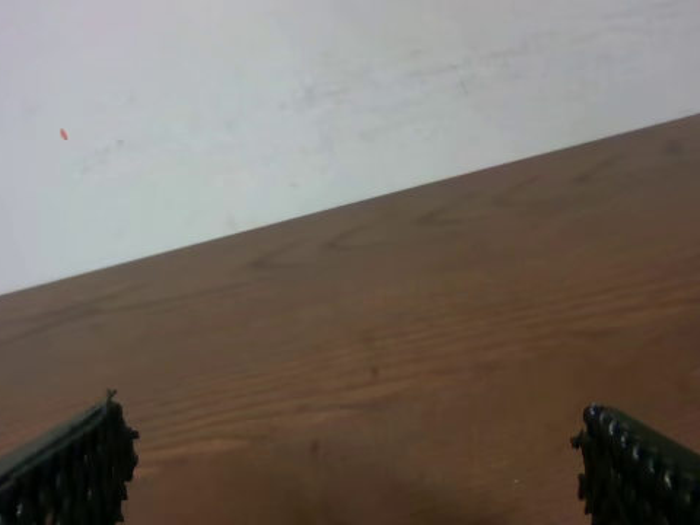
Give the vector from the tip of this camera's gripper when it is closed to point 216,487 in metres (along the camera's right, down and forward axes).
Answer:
(-0.085, 0.105, 0.199)

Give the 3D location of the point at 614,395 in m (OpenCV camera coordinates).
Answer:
(0.166, 0.084, 0.289)

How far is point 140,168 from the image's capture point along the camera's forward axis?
1.836 ft

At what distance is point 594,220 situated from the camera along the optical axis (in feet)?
1.538

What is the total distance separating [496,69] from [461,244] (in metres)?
0.253

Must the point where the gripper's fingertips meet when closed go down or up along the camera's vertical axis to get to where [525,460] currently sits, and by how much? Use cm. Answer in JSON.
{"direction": "down", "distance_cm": 7.9}

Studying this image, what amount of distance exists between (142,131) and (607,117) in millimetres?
608

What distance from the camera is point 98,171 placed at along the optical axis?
553 mm

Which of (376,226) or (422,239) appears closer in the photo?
(422,239)

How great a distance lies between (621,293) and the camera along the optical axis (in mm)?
368

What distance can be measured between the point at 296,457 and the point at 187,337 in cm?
18.7

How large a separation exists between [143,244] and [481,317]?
432 millimetres

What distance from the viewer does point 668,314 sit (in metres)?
0.339

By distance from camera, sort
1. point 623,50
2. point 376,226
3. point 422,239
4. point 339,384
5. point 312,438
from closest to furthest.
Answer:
1. point 312,438
2. point 339,384
3. point 422,239
4. point 376,226
5. point 623,50

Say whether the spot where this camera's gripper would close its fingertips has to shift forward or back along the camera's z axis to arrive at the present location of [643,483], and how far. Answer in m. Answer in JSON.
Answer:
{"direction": "back", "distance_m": 0.018}

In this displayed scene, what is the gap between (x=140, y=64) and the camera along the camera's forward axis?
0.512 meters

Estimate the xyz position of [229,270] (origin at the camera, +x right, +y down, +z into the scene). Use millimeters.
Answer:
(-133, 9, 534)

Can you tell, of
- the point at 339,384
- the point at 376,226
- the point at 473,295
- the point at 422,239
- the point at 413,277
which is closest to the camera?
the point at 339,384

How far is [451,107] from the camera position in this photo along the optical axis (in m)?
0.589

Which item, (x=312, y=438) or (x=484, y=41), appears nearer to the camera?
(x=312, y=438)

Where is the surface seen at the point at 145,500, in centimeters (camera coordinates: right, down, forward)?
(-12.7, 14.8, 29.6)

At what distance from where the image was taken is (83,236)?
585 millimetres

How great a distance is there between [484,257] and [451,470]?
0.764 feet

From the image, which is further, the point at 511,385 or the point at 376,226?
the point at 376,226

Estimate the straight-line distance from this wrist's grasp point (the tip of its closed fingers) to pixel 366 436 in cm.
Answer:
22.3

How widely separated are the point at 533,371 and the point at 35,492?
1.004 ft

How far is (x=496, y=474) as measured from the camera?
26.3cm
